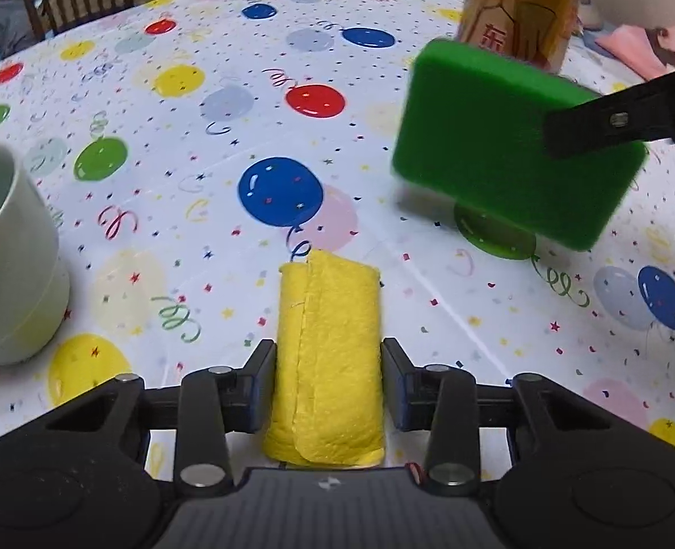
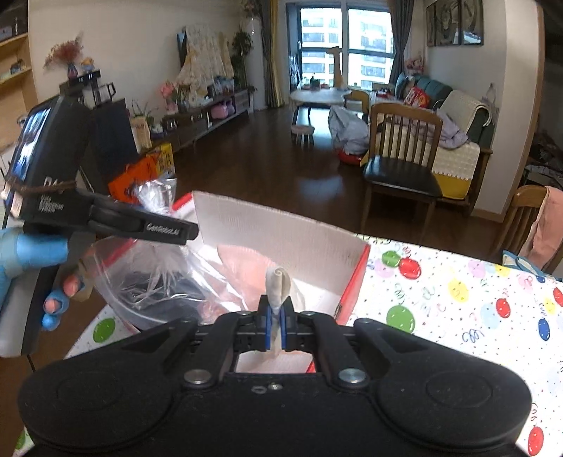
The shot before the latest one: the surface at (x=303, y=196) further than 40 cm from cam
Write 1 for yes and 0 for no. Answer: 0
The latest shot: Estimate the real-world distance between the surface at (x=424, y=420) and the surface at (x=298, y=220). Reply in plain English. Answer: About 29.5 cm, straight-line.
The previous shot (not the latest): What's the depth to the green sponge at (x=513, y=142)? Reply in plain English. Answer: About 15.9 cm from the camera.
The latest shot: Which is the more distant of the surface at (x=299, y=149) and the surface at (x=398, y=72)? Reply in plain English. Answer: The surface at (x=398, y=72) is farther.
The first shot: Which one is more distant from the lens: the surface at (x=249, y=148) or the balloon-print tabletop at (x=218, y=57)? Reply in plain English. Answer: The balloon-print tabletop at (x=218, y=57), it's more distant.
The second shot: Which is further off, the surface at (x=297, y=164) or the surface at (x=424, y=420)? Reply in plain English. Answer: The surface at (x=297, y=164) is farther.
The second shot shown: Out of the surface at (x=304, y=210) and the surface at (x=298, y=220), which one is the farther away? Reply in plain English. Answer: It's the surface at (x=304, y=210).
